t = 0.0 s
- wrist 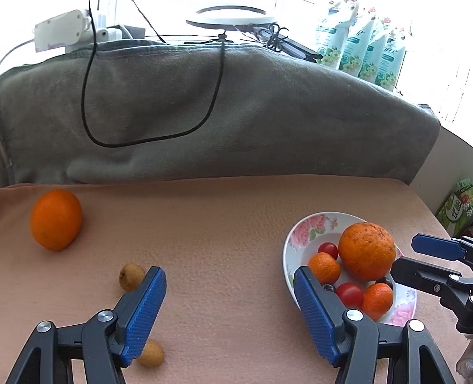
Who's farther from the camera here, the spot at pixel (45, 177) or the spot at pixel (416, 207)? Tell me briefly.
The spot at pixel (416, 207) is the more distant one.
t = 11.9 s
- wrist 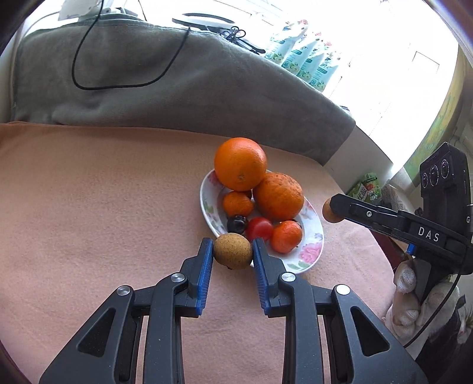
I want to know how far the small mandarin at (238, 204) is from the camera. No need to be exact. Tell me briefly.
Estimated at 8in.
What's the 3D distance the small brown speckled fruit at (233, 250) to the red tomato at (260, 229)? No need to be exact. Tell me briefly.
Around 4in.
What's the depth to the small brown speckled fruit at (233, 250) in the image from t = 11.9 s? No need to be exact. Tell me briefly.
Its depth is about 4in.
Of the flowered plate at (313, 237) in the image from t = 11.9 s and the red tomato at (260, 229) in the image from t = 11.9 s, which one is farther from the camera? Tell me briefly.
That would be the flowered plate.
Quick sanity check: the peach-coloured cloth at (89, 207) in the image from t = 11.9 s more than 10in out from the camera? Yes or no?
no
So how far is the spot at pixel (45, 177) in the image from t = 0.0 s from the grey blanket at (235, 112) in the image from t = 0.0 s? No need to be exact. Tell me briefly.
They're about 12in apart.
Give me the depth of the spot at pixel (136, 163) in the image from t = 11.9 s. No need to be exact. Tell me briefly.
9in or so.
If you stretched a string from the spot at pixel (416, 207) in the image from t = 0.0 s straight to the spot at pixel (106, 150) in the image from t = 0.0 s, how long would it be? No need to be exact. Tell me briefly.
roughly 22in
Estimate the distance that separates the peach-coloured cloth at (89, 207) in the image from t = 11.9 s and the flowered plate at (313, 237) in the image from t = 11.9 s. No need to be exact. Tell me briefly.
Around 11in.
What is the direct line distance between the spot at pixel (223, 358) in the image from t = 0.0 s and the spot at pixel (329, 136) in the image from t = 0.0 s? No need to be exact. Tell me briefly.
Close to 12in.
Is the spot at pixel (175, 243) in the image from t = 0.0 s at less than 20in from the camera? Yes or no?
yes
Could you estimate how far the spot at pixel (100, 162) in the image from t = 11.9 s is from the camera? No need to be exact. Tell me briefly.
About 8in from the camera.
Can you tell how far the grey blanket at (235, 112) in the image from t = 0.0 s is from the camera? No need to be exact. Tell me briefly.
Approximately 10in.
